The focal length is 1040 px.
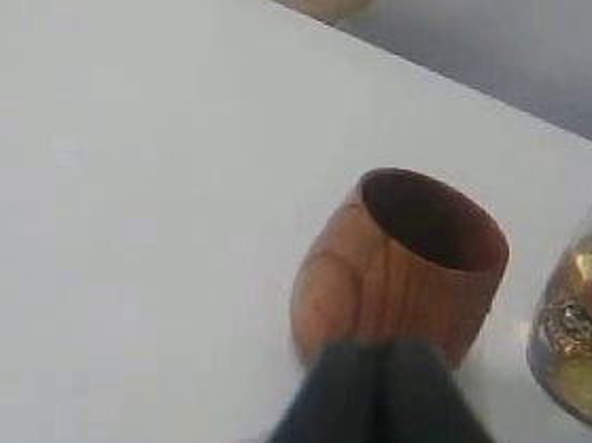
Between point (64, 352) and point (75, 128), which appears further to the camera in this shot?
point (75, 128)

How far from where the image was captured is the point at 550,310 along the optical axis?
47.7cm

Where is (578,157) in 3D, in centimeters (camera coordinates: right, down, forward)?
(20.0, -4.5, 72.9)

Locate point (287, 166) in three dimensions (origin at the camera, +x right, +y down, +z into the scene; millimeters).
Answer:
(-4, -29, 551)

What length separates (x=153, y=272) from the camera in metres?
0.434

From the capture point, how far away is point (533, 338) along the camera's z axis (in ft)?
1.609

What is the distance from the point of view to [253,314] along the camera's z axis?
437 mm

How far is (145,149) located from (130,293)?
111 millimetres

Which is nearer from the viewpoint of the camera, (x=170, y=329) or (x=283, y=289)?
(x=170, y=329)

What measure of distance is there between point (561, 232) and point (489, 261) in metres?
0.233

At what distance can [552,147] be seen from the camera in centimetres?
72.9

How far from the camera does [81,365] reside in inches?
14.79

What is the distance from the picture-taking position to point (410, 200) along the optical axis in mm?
426

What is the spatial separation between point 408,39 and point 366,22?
0.035 meters

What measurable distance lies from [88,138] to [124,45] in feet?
0.364

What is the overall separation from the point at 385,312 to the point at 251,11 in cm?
37.7

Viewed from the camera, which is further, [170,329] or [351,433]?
[170,329]

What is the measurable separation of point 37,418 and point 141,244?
111 millimetres

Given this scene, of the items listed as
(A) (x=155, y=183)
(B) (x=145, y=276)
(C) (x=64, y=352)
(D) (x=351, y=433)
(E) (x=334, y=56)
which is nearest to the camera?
(D) (x=351, y=433)

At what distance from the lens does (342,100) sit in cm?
64.6

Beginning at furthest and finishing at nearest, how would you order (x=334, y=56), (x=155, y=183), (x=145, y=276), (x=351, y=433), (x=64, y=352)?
(x=334, y=56) → (x=155, y=183) → (x=145, y=276) → (x=64, y=352) → (x=351, y=433)

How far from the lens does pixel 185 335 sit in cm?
41.1

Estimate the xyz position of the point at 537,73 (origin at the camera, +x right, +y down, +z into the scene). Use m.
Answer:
(0.184, -0.113, 0.780)
